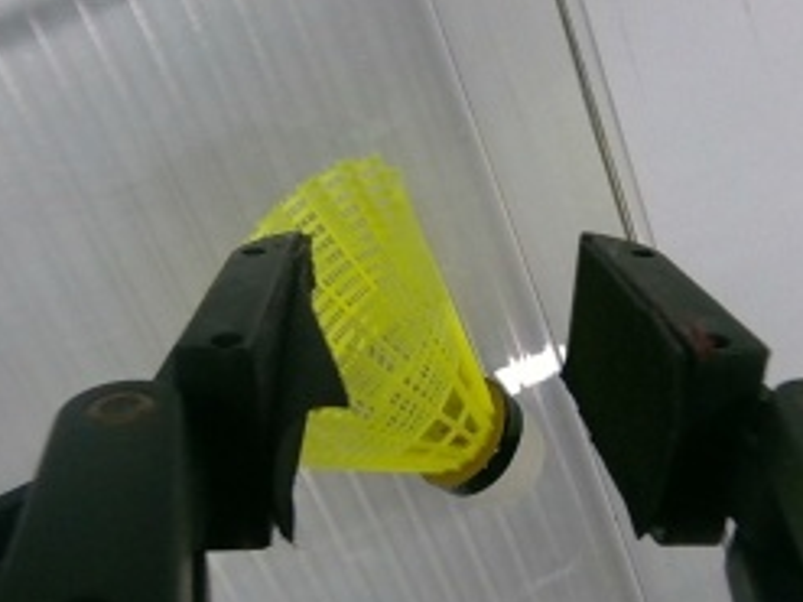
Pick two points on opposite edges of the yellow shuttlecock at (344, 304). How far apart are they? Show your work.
Actual span ~ 6.7 cm
Endpoints: (290, 199), (436, 482)
Span in pixels = sqrt((436 - 290)**2 + (482 - 199)**2) = 318 px
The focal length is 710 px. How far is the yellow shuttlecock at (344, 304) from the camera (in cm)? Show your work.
Depth = focal length * actual span / span in pixels = 710 * 6.7 / 318 = 15.0 cm
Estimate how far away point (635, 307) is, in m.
0.090
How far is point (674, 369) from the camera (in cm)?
8.0
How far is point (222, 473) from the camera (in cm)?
8.3
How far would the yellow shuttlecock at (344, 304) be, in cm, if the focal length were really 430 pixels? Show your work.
Depth = focal length * actual span / span in pixels = 430 * 6.7 / 318 = 9.1 cm
